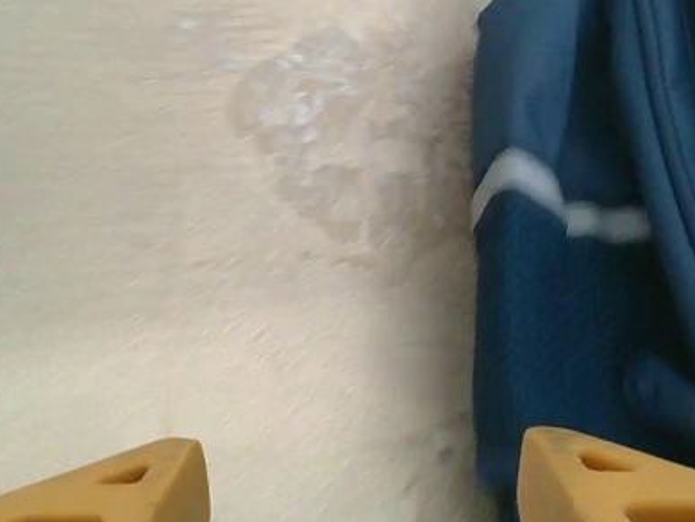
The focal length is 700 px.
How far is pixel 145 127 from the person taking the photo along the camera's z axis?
0.199m

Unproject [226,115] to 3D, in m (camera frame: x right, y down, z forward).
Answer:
(-0.037, -0.044, 0.209)

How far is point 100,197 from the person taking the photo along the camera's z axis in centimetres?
18.9

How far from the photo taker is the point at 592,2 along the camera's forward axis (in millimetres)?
223

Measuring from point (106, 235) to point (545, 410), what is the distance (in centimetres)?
12.4

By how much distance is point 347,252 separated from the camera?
0.210 meters

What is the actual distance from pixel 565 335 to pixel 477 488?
53mm

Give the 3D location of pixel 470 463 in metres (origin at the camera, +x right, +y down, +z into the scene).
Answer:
(0.036, 0.058, 0.206)

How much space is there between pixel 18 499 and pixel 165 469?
0.050 feet

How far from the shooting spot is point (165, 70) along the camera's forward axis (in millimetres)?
206

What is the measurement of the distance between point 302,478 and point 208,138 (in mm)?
99

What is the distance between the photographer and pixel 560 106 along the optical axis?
0.207 m

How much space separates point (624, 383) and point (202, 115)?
5.54 inches

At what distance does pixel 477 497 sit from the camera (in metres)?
0.204

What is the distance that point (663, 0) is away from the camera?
0.211 m

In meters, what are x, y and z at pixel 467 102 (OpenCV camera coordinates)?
(0.042, -0.056, 0.242)

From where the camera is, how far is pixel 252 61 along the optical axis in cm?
21.7

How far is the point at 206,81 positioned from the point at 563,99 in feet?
0.358
